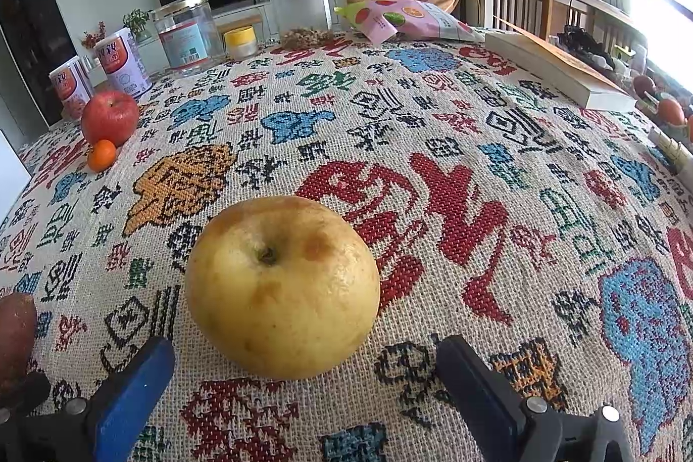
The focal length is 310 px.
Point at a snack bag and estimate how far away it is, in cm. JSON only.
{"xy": [405, 20], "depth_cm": 32.3}
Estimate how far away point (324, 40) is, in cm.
38.4
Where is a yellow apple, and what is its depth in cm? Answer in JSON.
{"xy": [280, 285], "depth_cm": 8.6}
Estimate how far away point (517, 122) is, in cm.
19.7
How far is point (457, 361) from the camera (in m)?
0.088
